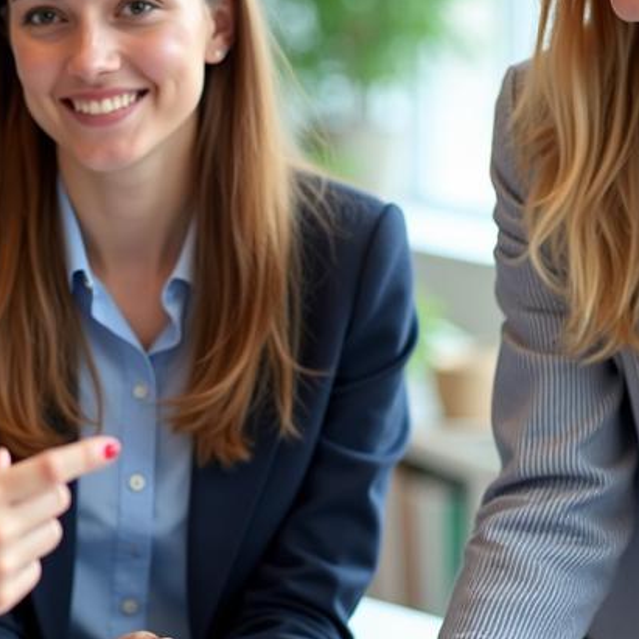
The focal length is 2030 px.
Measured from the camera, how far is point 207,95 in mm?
2347

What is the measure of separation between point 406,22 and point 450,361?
65.5 inches

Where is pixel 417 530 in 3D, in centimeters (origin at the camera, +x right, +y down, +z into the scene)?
(23, 51, 492)

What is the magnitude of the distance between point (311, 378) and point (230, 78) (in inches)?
15.1

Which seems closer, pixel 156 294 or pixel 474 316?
pixel 156 294

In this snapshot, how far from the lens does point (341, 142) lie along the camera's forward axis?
21.9 ft

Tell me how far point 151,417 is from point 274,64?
0.53m

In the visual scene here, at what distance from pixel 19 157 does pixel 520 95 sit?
590 mm

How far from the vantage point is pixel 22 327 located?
2.20 metres

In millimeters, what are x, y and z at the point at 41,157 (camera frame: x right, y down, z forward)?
(-321, -187, 2329)

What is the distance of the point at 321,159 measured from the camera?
6201mm

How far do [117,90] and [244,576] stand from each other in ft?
1.77

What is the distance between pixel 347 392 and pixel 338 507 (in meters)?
0.13

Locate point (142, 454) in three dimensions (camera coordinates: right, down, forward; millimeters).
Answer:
(-192, 146, 2195)

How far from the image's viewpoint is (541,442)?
1981 mm

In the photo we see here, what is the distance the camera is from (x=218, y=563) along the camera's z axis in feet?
7.10

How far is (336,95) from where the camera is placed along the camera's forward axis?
6902 millimetres

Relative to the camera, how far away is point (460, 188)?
23.0 ft

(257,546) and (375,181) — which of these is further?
(375,181)

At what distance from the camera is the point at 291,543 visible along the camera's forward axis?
2170 mm

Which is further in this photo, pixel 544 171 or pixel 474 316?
pixel 474 316
